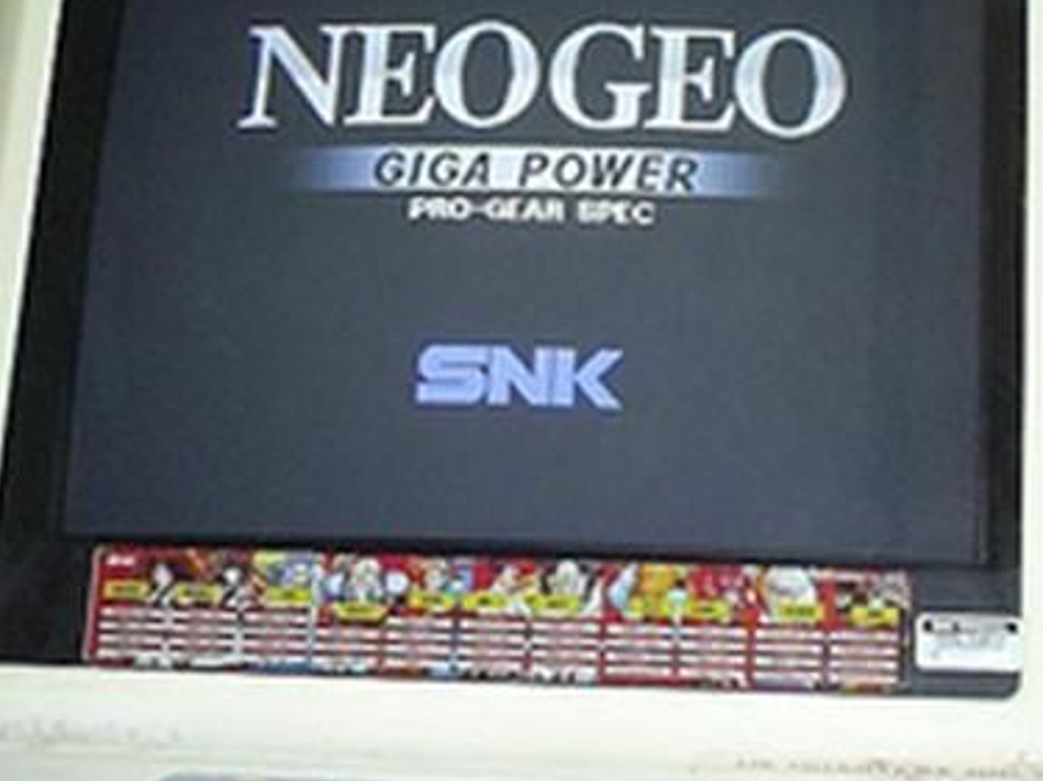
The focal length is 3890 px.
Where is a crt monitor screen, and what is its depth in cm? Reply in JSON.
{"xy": [527, 182], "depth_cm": 228.2}
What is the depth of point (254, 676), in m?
2.246
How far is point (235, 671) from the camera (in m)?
2.247
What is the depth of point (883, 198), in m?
2.265
